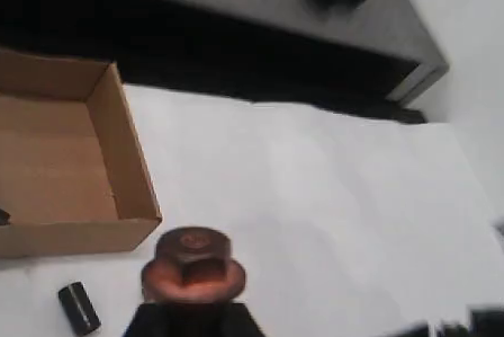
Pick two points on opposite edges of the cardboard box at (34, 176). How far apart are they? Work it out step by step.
Physical size ≈ 15.5 cm
Endpoints: (27, 54), (40, 255)
Size in pixels = √((40 - 27)² + (255 - 54)²) = 201 px
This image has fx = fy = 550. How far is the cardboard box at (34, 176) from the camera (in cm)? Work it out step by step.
Depth = focal length · physical size / size in pixels = 550 · 15.5 / 201 = 42.4 cm
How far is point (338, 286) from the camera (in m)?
0.538
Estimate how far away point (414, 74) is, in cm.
81.5
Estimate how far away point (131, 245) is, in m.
0.423
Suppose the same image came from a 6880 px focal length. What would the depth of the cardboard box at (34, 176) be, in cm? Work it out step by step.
Depth = focal length · physical size / size in pixels = 6880 · 15.5 / 201 = 530.5 cm
